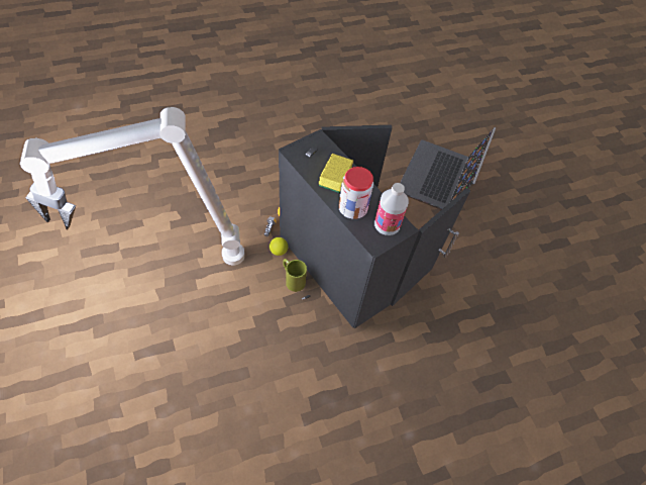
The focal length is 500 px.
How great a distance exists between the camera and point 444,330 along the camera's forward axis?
169.5 cm

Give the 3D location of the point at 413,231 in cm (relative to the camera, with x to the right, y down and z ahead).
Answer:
(24.5, -2.9, 134.7)

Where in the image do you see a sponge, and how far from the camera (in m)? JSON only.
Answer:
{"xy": [335, 173], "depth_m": 1.392}

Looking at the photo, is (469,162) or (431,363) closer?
(431,363)

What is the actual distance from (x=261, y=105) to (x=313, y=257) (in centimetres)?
91.0

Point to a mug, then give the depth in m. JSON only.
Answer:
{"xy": [296, 271], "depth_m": 1.752}

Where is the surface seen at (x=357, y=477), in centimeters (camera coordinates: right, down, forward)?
(10.0, 67.4, 142.8)

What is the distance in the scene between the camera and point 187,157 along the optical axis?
1.317 meters

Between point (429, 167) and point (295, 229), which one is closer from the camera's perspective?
point (295, 229)

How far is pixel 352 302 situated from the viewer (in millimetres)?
1568

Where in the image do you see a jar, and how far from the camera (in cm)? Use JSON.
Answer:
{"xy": [355, 192], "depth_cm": 126.2}

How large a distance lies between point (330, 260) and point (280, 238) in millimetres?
296

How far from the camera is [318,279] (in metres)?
1.734

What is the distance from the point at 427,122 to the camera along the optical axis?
2247 millimetres

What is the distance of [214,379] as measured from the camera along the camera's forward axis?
155.5cm

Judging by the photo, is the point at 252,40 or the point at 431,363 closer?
the point at 431,363

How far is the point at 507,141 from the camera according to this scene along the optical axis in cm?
221.2

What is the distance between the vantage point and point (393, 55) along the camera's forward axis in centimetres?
249.9

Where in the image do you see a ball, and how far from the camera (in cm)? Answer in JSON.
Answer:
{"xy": [279, 246], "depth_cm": 176.5}

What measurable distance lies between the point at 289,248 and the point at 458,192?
2.264 ft

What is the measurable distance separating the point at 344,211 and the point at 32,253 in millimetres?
1168
